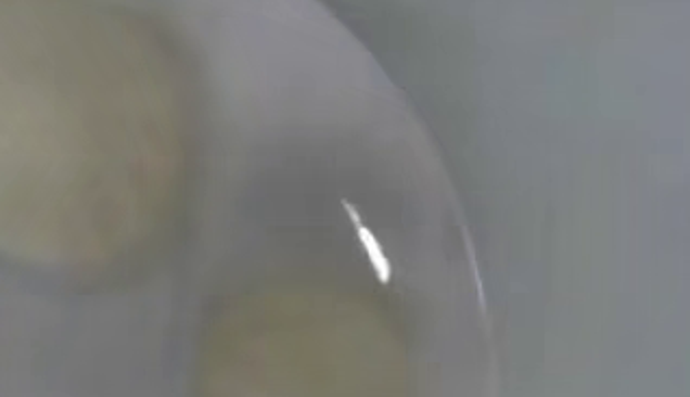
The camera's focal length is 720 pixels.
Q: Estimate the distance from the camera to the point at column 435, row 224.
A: The camera is 10.7in from the point at column 435, row 224.
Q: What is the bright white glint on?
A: A pale, shiny, curved-edged surface
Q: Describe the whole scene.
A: A pale, glossy object with a rounded edge fills the left and middle of the view, with plain grey beyond it on the right. Two blurry yellowish-tan shapes appear at the upper left and the bottom, and a bright streak of reflected light sits near the middle. The image is too soft to tell exactly what the objects are.
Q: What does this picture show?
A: A blurry close-up of a pale, shiny object with a curved edge and two dull yellowish-tan rounded shapes, against a grey background.
